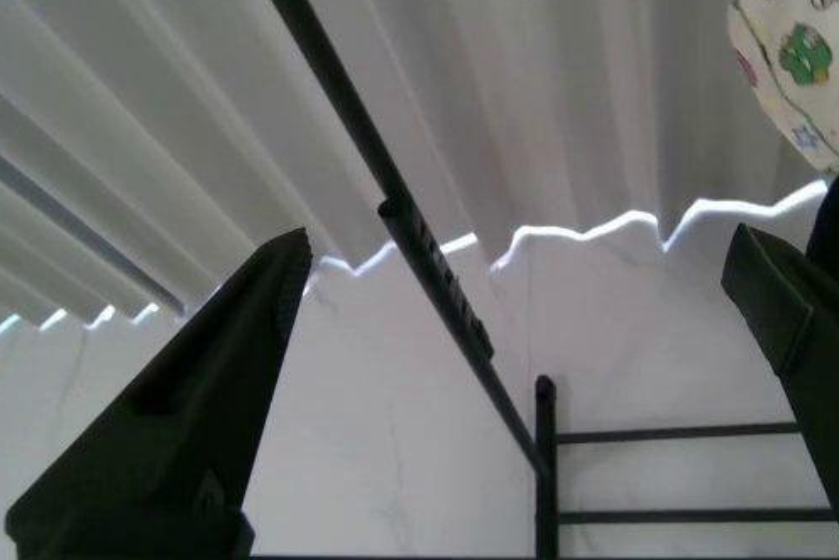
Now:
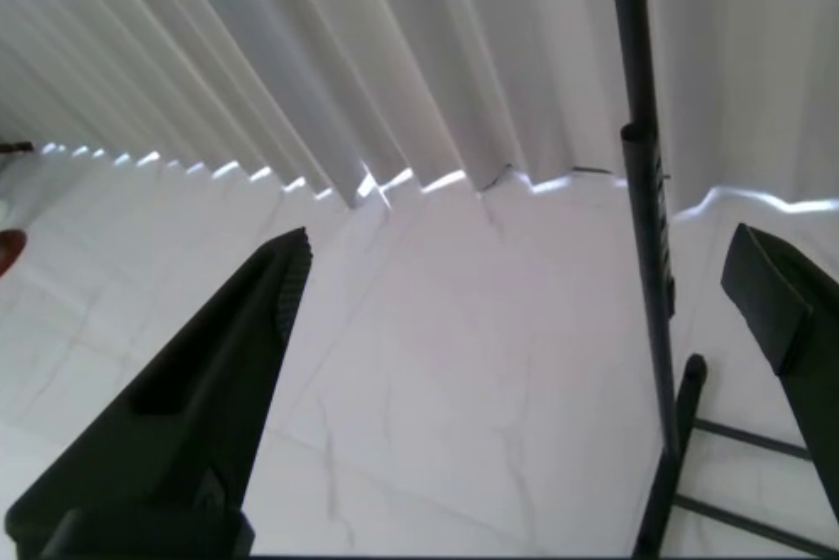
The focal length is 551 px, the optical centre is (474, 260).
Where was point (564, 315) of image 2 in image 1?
[414, 376]
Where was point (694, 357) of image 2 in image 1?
[541, 378]
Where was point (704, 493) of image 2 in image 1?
[582, 502]
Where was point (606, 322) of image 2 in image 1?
[455, 370]
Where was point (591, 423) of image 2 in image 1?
[466, 473]
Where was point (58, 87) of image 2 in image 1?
out of view
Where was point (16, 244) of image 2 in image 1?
out of view
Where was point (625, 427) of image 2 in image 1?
[497, 465]
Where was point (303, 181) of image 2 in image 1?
[107, 316]
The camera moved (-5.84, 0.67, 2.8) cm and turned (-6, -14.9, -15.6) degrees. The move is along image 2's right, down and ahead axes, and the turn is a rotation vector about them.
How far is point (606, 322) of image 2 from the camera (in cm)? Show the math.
In image 1: (455, 370)
Lens distortion: small
With the camera's turn undone = (455, 370) rotated by (6, 14.9, 15.6) degrees = (576, 323)
Disparity in x = 576 - 606 = -30 px
Pixels from centre = 576 - 474 = 102 px
Depth = (focal length * move right - pixels from centre * move ahead) / disparity = (551 * (-5.84) - 102 * 2.8) / (-30) = (-3217.84 - 285.6) / (-30) = -3503.44 / (-30) = 116.8 cm
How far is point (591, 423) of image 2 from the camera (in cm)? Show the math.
In image 1: (466, 473)
Lens distortion: small
With the camera's turn undone = (466, 473) rotated by (6, 14.9, 15.6) degrees = (559, 422)
Disparity in x = 559 - 591 = -32 px
Pixels from centre = 559 - 474 = 85 px
Depth = (focal length * move right - pixels from centre * move ahead) / disparity = (551 * (-5.84) - 85 * 2.8) / (-32) = (-3217.84 - 238) / (-32) = -3455.84 / (-32) = 108.0 cm
